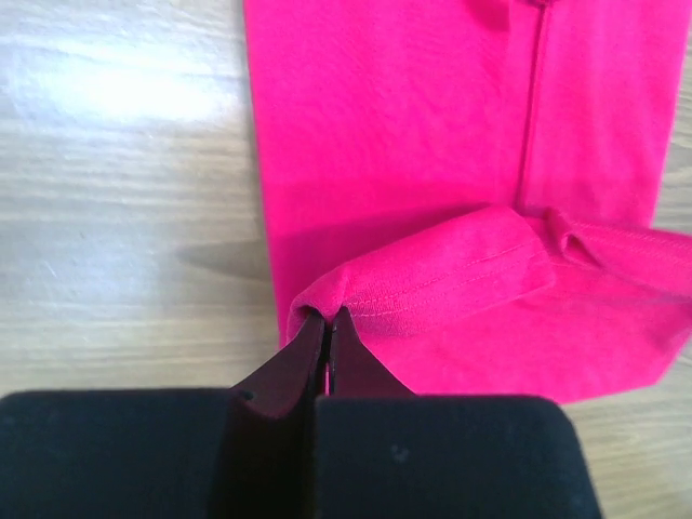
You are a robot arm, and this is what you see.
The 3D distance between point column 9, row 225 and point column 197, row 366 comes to 101 millimeters.
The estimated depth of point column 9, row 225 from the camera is 174 millimeters.
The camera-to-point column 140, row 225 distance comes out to 187 millimeters.
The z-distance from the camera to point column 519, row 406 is 33 millimeters.
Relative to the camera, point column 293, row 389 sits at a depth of 78 millimeters.
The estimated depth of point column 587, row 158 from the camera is 230 millimeters.
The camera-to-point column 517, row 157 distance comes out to 221 millimeters.
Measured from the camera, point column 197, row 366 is 214 millimeters away.
